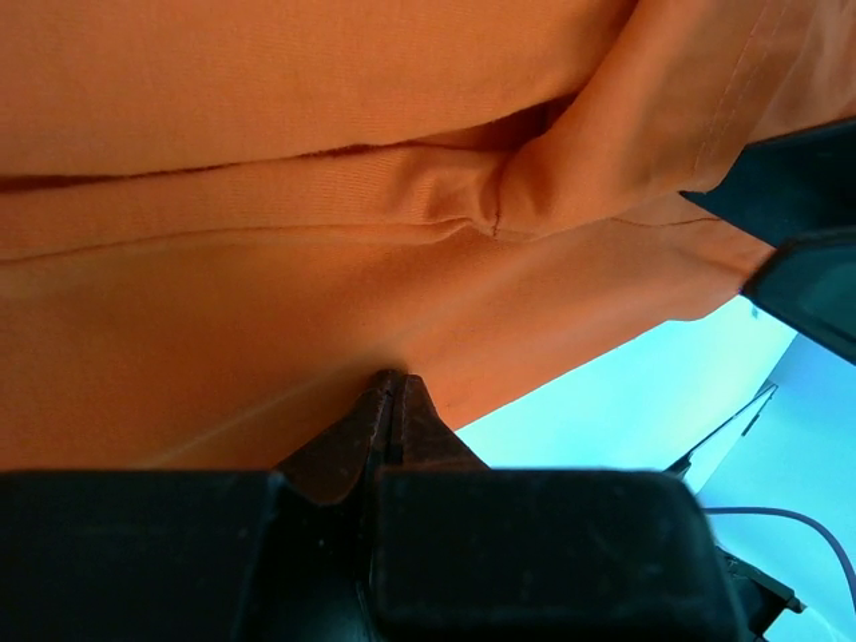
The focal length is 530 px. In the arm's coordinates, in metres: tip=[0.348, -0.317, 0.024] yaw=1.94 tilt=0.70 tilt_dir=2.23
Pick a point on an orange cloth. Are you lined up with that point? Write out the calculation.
Orange cloth: at (272, 201)
Spot straight below the gripper: (399, 385)
Gap right in the picture ≈ -0.028 m
Gap up in the picture ≈ 0.069 m
Picture right, in the arm's axes = (cos(yaw), sin(yaw)) = (cos(1.94), sin(1.94)) = (-0.361, 0.933)
Picture up, in the arm's axes = (-sin(yaw), cos(yaw)) = (-0.933, -0.361)
Move = gap right × picture right + gap up × picture up = -0.028 × (-0.361, 0.933) + 0.069 × (-0.933, -0.361) = (-0.054, -0.051) m
Goal = tip + move = (0.348, -0.317) + (-0.054, -0.051) = (0.294, -0.368) m
Distance to move = √((-0.054)² + (-0.051)²) = 0.074 m
Lined up (within 0.02 m)? 0.074 ≥ 0.02, so no
